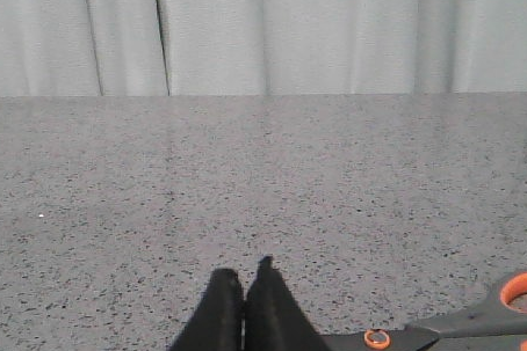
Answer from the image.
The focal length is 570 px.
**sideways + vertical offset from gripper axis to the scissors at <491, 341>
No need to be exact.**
Move the gripper 0.10 metres to the right and 0.08 metres down.

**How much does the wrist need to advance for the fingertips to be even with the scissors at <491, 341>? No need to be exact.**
That'd be 0.09 metres.

